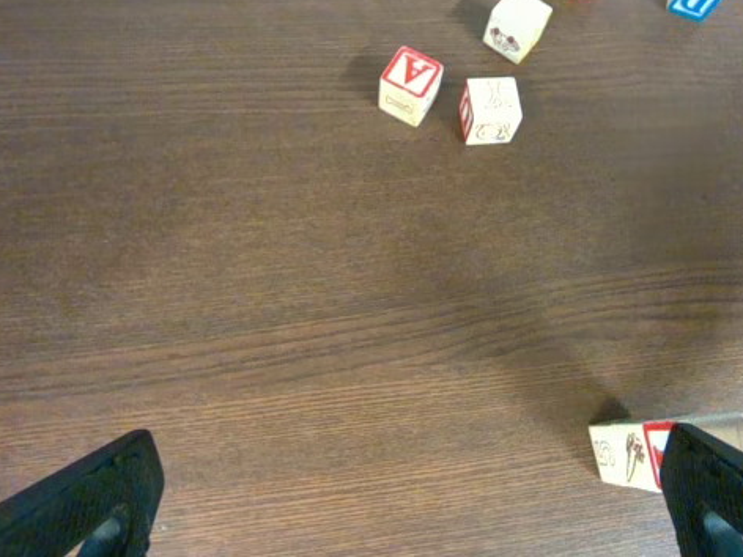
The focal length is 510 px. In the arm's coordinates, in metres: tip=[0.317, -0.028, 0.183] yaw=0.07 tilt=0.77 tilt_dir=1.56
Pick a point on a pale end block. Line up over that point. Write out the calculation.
Pale end block: pixel (488, 103)
Spot straight below the gripper: (384, 445)
Error right in the image ≈ 0.059 m
Error up in the image ≈ 0.199 m
Image right, in the arm's axes = (cos(yaw), sin(yaw)) = (cos(0.07), sin(0.07)) = (0.998, 0.070)
Image up, in the arm's axes = (-sin(yaw), cos(yaw)) = (-0.070, 0.998)
Move = error right × image right + error up × image up = 0.059 × (0.998, 0.070) + 0.199 × (-0.070, 0.998) = (0.045, 0.203) m
Target = tip + move = (0.317, -0.028) + (0.045, 0.203) = (0.362, 0.175) m
Distance to move = √(0.045² + 0.203²) = 0.208 m
Lined up already (within 0.02 m)? 0.208 ≥ 0.02, so no
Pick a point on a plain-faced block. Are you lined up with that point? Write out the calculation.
Plain-faced block: pixel (411, 76)
Spot straight below the gripper: (384, 445)
Error right in the image ≈ 0.011 m
Error up in the image ≈ 0.215 m
Image right, in the arm's axes = (cos(yaw), sin(yaw)) = (cos(0.07), sin(0.07)) = (0.998, 0.070)
Image up, in the arm's axes = (-sin(yaw), cos(yaw)) = (-0.070, 0.998)
Move = error right × image right + error up × image up = 0.011 × (0.998, 0.070) + 0.215 × (-0.070, 0.998) = (-0.004, 0.215) m
Target = tip + move = (0.317, -0.028) + (-0.004, 0.215) = (0.313, 0.187) m
Distance to move = √((-0.004)² + 0.215²) = 0.215 m
Lined up (within 0.02 m)? 0.215 ≥ 0.02, so no
